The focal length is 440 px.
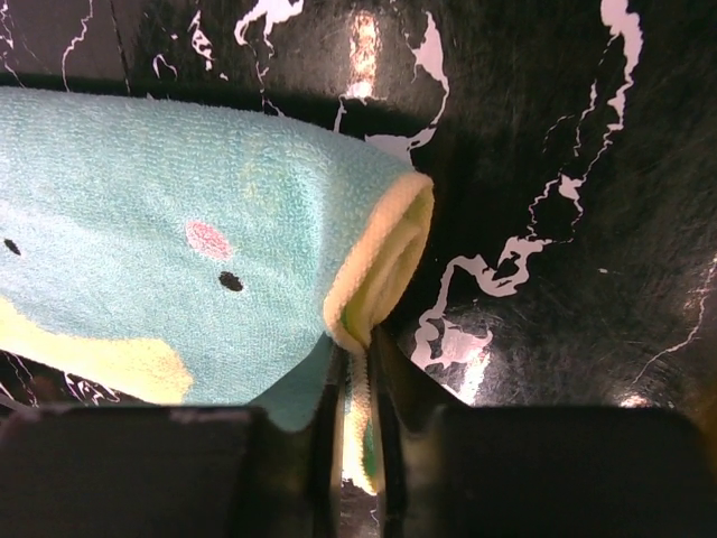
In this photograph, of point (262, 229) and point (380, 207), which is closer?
point (380, 207)

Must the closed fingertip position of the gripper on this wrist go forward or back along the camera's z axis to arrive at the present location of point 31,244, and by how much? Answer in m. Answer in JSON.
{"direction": "forward", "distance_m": 0.020}

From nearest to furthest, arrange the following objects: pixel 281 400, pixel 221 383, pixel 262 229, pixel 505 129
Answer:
pixel 281 400 < pixel 505 129 < pixel 262 229 < pixel 221 383

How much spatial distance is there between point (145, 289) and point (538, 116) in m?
0.141

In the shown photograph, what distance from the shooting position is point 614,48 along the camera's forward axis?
87mm

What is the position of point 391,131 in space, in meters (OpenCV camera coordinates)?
(0.007, -0.037, 0.113)

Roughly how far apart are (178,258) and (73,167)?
0.040m

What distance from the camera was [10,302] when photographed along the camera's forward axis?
19.7 centimetres

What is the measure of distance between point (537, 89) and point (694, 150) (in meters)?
0.035

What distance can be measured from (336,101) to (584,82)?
5.8 cm

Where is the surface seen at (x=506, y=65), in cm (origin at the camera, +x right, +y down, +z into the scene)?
(3.2, -4.6, 9.5)

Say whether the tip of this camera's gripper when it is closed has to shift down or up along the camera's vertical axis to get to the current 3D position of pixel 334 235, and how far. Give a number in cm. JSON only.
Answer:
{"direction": "up", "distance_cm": 2.8}

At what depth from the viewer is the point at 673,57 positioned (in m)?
0.084

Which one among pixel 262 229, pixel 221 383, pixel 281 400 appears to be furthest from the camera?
pixel 221 383

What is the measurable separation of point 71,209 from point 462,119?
12.6 cm

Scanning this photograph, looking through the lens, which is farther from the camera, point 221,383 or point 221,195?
point 221,383

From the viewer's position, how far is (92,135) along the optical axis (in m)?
0.127

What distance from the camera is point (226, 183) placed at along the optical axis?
0.118 metres

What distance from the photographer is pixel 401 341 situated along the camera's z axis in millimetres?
150

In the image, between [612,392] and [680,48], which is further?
[612,392]

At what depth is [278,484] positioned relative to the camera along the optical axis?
0.053 meters

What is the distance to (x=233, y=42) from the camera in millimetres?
117

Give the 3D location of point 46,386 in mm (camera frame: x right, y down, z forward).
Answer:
(-217, 77, 298)

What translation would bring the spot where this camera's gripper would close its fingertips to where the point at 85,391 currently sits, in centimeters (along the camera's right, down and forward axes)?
(-17.5, 5.6, 12.7)

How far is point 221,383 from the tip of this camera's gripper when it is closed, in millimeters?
62

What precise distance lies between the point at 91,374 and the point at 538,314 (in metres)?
0.189

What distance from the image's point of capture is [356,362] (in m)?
0.121
